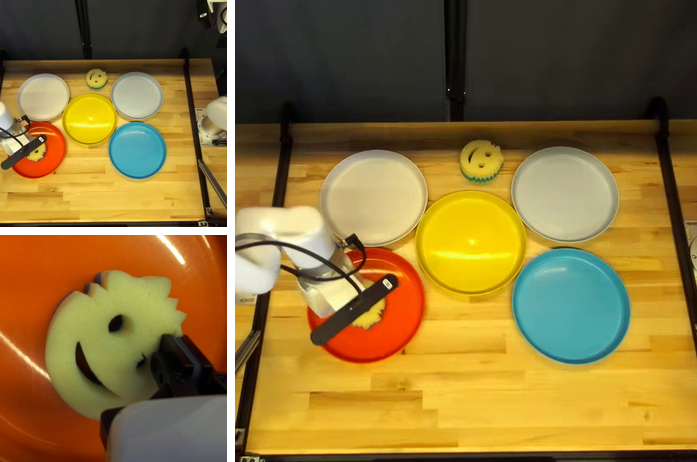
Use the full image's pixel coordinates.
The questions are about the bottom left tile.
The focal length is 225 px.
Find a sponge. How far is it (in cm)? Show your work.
Location: (113, 356)
Edges: (78, 412), (138, 277)
Size in pixels = sqrt((138 - 78)^2 + (412 - 277)^2) = 148 px
True size ≈ 10.3 cm
Distance from the camera = focal length * true size / size in pixels = 225 * 10.3 / 148 = 15.7 cm
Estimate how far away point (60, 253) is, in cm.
16.1
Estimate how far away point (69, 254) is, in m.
0.163
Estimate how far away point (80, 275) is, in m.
0.168
